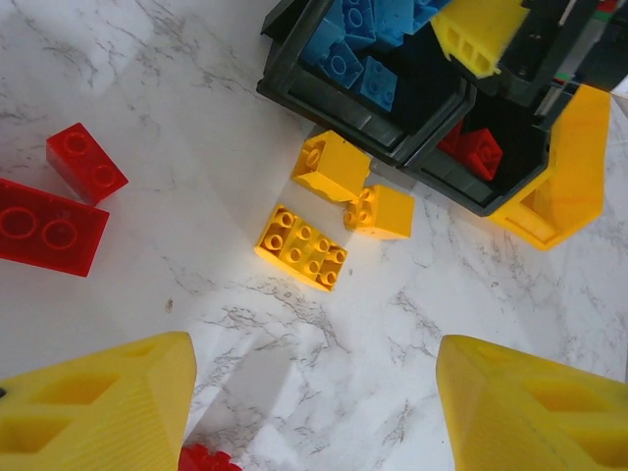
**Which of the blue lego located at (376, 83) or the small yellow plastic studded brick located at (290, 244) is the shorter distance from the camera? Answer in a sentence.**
The small yellow plastic studded brick is nearer the lens.

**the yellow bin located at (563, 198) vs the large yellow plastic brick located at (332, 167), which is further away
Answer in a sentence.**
The yellow bin is farther.

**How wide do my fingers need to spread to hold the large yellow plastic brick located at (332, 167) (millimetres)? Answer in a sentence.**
That'd be about 48 millimeters.

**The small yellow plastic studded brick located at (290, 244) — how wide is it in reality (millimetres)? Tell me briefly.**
Looks like 33 millimeters.

